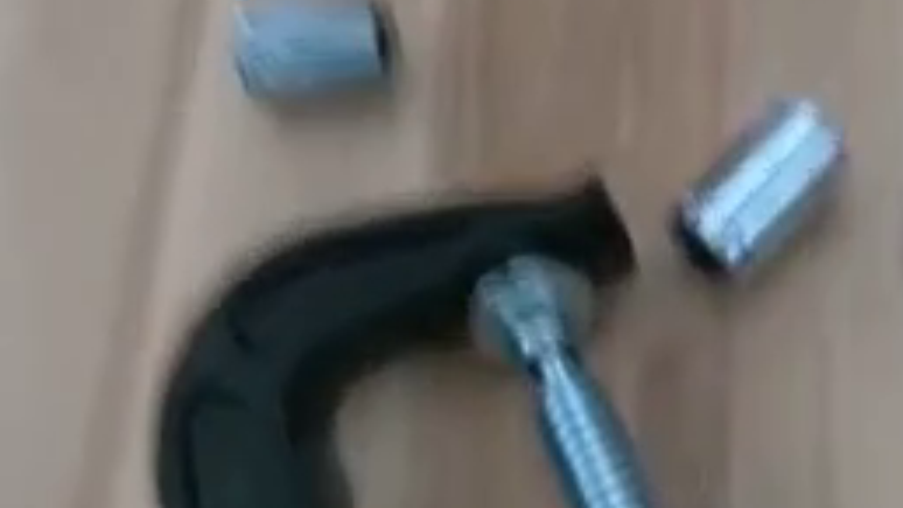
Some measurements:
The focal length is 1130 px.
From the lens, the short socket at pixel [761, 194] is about 17.1 cm away.
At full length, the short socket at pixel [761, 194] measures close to 3.0 cm.
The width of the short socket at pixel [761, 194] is 1.6 cm.
